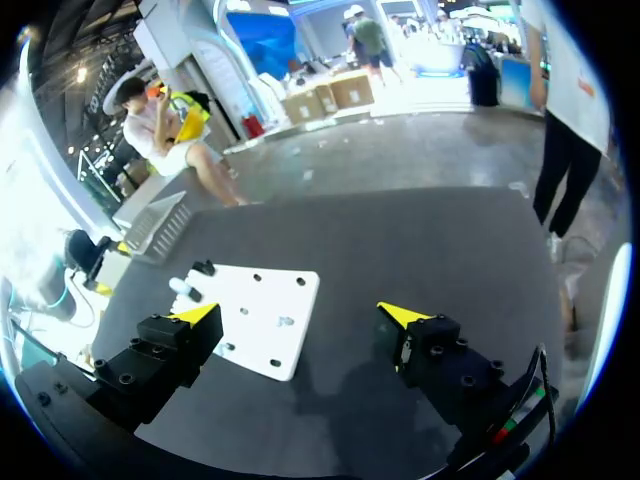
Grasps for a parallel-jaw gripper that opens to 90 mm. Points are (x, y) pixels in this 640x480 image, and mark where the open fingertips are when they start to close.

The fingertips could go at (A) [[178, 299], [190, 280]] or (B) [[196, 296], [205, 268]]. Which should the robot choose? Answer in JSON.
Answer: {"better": "A", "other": "slips"}

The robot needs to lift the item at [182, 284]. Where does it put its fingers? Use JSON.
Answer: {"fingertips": [[182, 302], [193, 282]]}

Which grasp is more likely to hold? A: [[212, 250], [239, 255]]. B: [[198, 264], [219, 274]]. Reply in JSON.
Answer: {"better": "B", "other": "misses"}

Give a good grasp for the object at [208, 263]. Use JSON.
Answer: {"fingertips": [[196, 282], [215, 261]]}

